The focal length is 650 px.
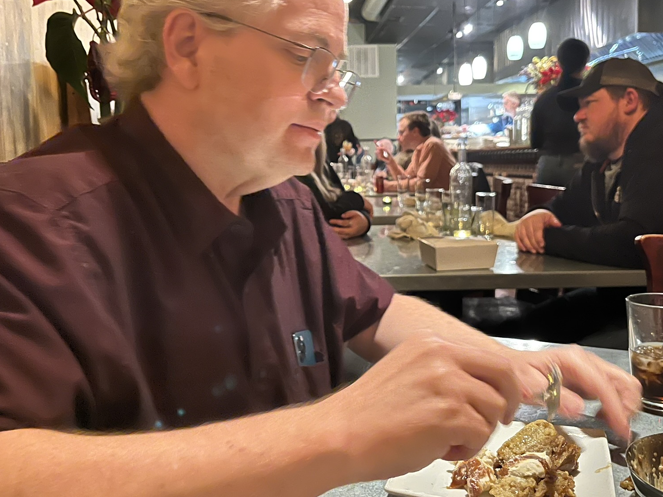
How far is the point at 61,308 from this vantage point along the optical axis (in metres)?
0.58

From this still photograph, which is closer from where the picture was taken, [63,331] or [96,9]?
[63,331]

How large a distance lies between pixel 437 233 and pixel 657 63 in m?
6.66

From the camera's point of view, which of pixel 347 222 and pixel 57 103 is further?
pixel 347 222

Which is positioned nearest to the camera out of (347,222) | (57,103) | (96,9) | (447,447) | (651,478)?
(447,447)

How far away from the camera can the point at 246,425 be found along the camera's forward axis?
1.67 ft

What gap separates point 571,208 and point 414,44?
1000 centimetres

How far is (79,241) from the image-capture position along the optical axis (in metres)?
0.65

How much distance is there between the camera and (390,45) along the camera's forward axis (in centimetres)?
1055

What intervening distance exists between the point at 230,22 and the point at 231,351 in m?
0.42

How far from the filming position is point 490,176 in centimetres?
675

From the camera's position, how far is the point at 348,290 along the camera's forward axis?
3.53 feet

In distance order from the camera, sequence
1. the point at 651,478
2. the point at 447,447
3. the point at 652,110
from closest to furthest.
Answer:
the point at 447,447 < the point at 651,478 < the point at 652,110

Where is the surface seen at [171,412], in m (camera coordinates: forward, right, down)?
(0.77, -0.19, 0.19)

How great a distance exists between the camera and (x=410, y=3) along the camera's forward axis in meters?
8.62

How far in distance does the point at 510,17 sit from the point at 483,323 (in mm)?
8464

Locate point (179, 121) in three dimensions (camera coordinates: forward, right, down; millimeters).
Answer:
(847, -198, -166)

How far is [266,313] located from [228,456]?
40 cm

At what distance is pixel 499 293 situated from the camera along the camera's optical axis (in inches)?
190

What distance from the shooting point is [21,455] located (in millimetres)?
477

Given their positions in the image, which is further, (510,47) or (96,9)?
(510,47)

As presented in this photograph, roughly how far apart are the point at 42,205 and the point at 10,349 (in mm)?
175

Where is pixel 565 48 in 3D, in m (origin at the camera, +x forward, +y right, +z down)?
(3.91, 1.45, -1.23)
